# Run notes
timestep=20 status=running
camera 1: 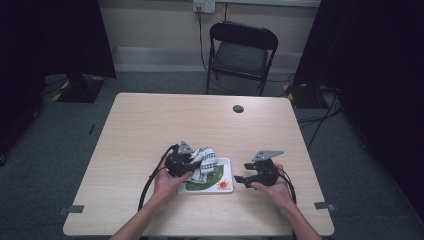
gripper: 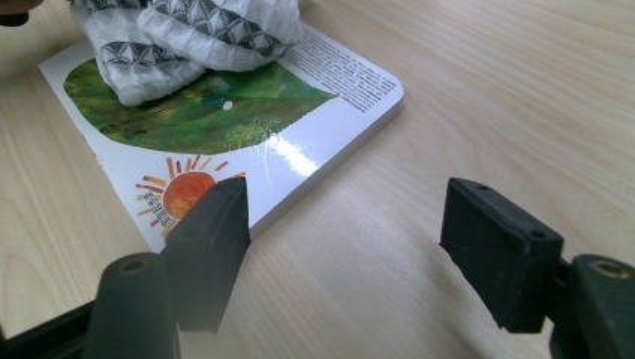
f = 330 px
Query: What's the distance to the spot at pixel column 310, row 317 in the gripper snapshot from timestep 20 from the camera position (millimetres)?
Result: 115 mm
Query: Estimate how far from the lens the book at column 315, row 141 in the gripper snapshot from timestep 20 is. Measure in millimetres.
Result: 139 mm
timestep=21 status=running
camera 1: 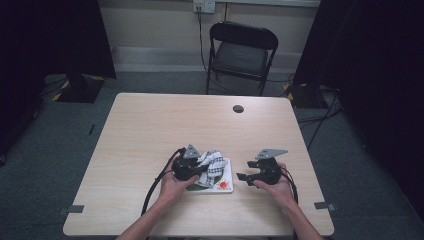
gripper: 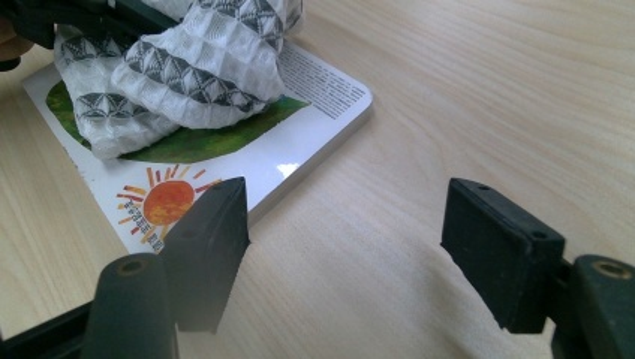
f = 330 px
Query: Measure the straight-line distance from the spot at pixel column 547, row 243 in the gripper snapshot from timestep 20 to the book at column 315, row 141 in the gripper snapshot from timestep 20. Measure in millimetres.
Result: 93 mm
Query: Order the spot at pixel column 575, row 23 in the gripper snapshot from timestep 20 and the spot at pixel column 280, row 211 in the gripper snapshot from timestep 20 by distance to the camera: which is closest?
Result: the spot at pixel column 280, row 211 in the gripper snapshot from timestep 20
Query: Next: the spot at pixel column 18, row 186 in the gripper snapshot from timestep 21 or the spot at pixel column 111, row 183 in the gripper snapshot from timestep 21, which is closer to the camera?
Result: the spot at pixel column 111, row 183 in the gripper snapshot from timestep 21
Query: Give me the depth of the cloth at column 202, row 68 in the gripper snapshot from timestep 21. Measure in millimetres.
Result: 127 mm
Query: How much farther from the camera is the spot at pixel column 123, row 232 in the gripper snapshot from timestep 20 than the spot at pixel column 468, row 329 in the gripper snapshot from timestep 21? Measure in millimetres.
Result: 35 mm
